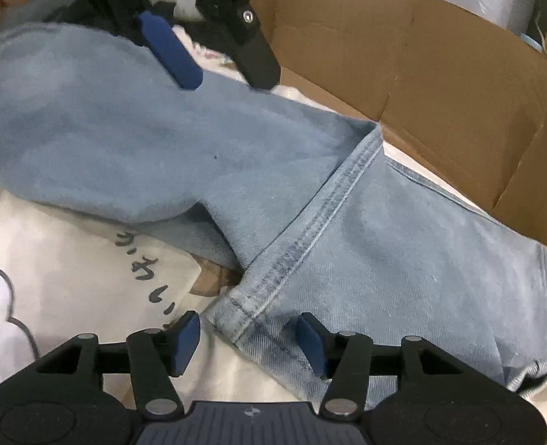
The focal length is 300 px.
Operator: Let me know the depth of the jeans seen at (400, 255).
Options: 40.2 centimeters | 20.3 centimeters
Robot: 20.3 centimeters
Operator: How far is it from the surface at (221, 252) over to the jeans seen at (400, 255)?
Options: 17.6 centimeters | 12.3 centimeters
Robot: 12.3 centimeters
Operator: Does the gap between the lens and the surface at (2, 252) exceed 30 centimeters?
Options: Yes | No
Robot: No
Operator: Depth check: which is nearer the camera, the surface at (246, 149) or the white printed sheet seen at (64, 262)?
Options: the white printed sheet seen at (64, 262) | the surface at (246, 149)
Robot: the white printed sheet seen at (64, 262)
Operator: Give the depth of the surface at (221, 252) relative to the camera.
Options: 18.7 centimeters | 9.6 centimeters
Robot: 18.7 centimeters
